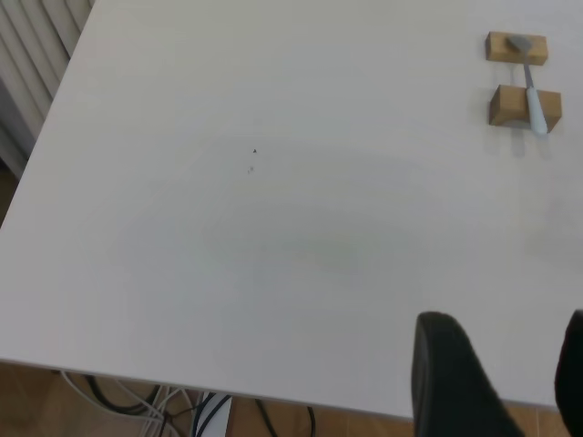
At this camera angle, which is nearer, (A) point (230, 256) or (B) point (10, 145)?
(A) point (230, 256)

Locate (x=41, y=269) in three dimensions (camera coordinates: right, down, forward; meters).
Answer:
(-0.226, 0.039, 0.498)

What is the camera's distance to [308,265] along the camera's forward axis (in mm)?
499

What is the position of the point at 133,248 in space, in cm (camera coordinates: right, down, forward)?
(-14.8, 2.2, 50.7)

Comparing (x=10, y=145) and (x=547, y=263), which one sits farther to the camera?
(x=10, y=145)

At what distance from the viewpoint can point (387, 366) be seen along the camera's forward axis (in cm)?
45.8

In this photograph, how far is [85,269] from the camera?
19.60 inches

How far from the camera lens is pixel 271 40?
0.621m

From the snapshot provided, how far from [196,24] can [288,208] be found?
0.259m

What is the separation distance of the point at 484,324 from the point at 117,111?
0.410 meters

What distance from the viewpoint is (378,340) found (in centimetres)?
46.8

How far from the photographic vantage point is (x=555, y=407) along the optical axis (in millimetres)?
444

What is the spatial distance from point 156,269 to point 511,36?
43.9 cm

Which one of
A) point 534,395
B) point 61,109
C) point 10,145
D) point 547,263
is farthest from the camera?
point 10,145

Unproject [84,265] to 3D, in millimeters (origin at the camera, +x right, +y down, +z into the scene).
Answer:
(-189, 36, 499)

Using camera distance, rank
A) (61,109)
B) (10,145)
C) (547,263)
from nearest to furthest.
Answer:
(547,263) < (61,109) < (10,145)

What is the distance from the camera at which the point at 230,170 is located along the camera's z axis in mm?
544

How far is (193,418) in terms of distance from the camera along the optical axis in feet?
4.284

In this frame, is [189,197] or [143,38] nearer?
[189,197]

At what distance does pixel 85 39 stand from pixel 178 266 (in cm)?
30.0

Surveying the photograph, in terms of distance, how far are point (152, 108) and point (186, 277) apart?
19.3 centimetres

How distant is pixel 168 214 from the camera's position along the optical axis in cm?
52.3

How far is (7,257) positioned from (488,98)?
491 mm
